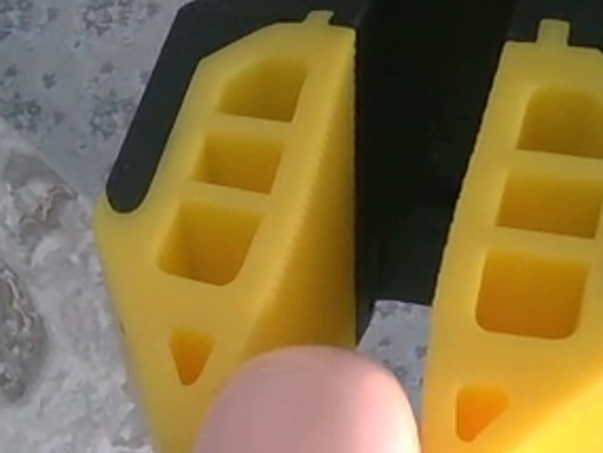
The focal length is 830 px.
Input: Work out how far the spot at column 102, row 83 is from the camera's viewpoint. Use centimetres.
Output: 71.6 centimetres
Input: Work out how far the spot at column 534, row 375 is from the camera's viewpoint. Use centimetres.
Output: 8.2 centimetres
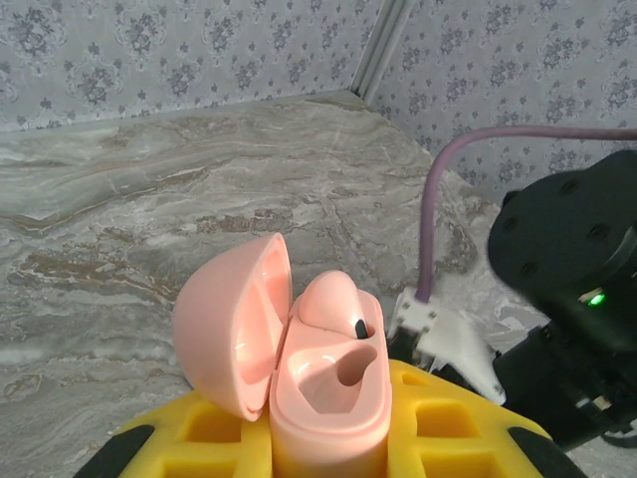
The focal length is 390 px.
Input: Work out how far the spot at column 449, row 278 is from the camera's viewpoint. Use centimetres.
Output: 50.5 centimetres
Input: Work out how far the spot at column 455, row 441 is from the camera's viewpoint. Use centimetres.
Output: 5.8 centimetres
